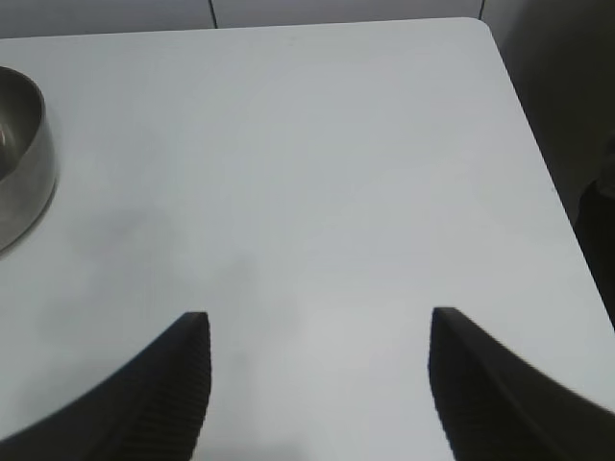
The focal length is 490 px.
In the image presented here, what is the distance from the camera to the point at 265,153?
48.4 cm

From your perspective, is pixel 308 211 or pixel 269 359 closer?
pixel 269 359

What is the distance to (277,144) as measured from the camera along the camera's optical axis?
0.49 meters

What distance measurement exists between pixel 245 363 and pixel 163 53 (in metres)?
0.42

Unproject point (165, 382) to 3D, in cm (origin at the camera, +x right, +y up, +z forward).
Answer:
(-2.6, -2.9, 9.0)

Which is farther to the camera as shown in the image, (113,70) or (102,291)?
(113,70)

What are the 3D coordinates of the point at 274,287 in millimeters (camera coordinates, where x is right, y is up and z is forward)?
(-28, -53, 385)

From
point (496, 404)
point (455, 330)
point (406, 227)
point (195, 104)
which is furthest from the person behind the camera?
point (195, 104)

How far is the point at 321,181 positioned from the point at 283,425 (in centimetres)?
22.0

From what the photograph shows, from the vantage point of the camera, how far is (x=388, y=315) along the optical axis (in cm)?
36.9

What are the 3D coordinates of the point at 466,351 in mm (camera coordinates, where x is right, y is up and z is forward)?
(30, -26, 97)

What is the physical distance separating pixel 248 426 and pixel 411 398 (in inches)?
4.27

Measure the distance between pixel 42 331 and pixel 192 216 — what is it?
14.4cm

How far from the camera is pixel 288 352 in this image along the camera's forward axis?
13.79 inches

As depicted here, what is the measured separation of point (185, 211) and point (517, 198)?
29.5cm

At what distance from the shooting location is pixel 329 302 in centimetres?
37.7

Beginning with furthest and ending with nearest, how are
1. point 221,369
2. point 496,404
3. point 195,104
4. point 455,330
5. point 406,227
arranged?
point 195,104, point 406,227, point 221,369, point 455,330, point 496,404

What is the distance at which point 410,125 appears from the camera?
1.667 feet

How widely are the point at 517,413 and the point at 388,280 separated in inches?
12.40

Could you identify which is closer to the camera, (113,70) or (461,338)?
(461,338)

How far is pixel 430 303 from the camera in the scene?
0.38 m

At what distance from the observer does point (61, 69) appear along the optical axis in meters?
0.58

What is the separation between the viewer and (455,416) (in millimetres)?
105
